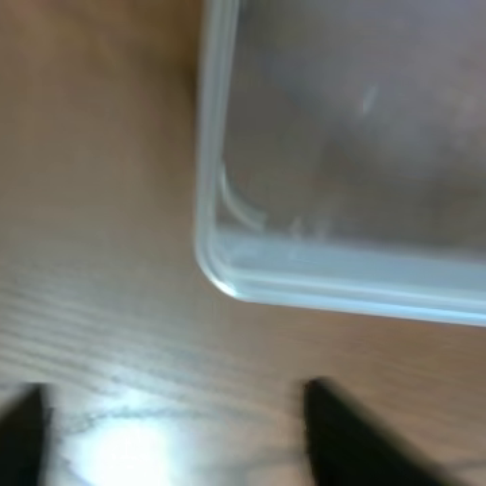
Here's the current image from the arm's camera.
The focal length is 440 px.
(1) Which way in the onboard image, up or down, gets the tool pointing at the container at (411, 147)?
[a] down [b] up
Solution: b
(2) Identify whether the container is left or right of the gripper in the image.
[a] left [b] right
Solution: b
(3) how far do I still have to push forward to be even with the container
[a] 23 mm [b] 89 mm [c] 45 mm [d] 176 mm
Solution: d
